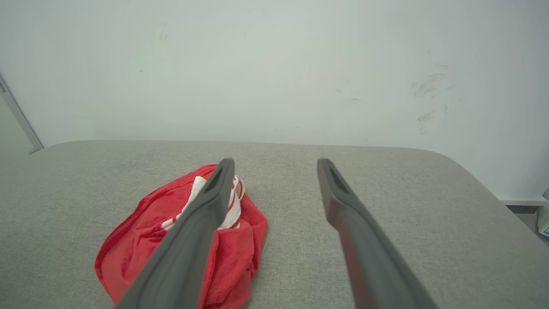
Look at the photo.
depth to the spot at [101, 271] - 218 millimetres
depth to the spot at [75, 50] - 628 millimetres
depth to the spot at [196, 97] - 653 millimetres
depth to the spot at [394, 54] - 533 millimetres
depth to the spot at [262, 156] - 456 millimetres
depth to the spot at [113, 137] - 769 millimetres
